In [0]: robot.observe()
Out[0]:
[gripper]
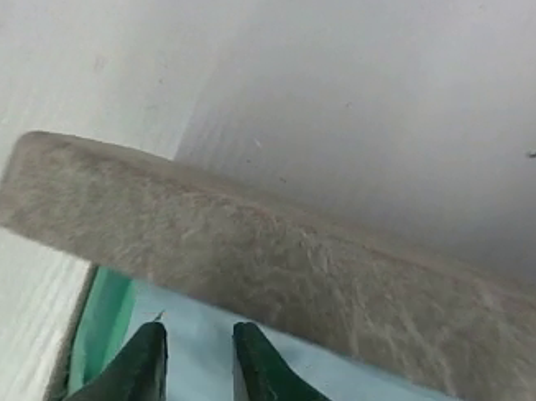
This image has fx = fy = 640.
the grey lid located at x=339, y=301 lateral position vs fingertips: Right 0.8 in
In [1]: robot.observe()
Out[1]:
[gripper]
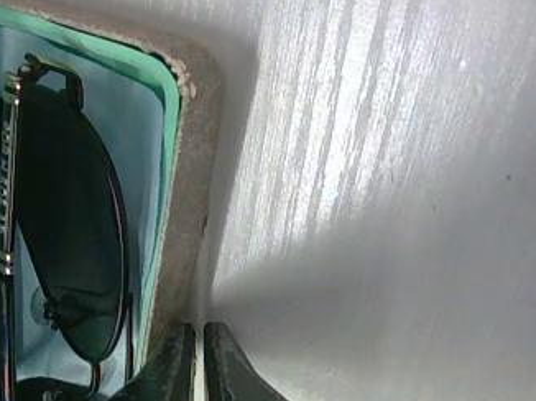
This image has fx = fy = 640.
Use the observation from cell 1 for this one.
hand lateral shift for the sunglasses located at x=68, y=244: Left 1.1 in
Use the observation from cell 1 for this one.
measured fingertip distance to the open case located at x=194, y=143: 1.9 in
